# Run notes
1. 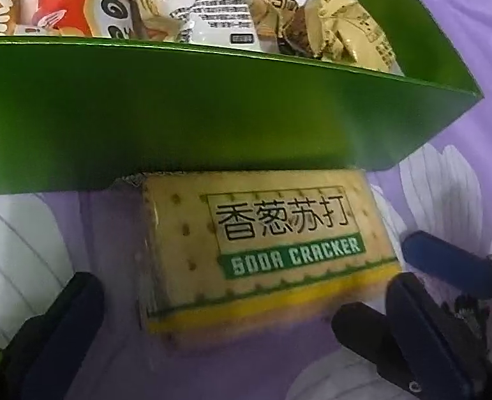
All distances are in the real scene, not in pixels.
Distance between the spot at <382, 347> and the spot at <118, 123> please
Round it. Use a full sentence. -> The estimated distance from the spot at <118, 123> to the spot at <382, 347> is 11 centimetres.
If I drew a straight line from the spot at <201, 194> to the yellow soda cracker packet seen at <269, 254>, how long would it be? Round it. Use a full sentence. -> The straight-line distance between the spot at <201, 194> and the yellow soda cracker packet seen at <269, 254> is 3 centimetres.
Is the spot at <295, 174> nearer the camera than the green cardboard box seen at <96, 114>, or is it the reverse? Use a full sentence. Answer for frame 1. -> Of the spot at <295, 174> and the green cardboard box seen at <96, 114>, the shallower in depth is the green cardboard box seen at <96, 114>.
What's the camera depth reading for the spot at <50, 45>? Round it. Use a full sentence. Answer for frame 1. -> The distance from the camera to the spot at <50, 45> comes out to 7 centimetres.
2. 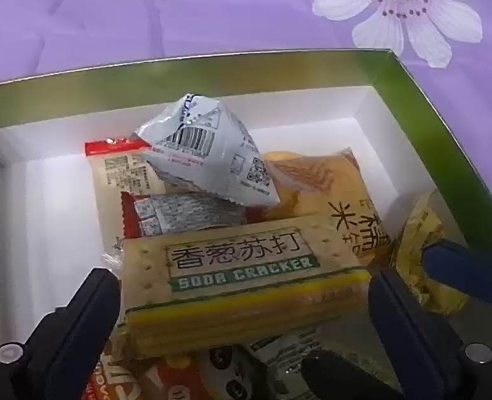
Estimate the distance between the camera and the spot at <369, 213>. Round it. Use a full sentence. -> The distance from the camera to the spot at <369, 213> is 22 centimetres.
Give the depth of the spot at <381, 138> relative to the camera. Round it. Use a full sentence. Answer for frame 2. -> The distance from the camera to the spot at <381, 138> comes out to 27 centimetres.
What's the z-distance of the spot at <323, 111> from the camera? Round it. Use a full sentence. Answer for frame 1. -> The range from the camera to the spot at <323, 111> is 12 centimetres.
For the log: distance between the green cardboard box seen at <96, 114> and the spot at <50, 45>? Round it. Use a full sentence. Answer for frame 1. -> The green cardboard box seen at <96, 114> and the spot at <50, 45> sit about 3 centimetres from each other.
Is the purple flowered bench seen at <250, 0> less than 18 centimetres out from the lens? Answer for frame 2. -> no
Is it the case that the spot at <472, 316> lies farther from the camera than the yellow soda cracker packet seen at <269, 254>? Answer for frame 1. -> yes
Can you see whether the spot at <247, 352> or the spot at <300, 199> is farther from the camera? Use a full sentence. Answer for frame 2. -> Of the spot at <247, 352> and the spot at <300, 199>, the one with the larger depth is the spot at <300, 199>.
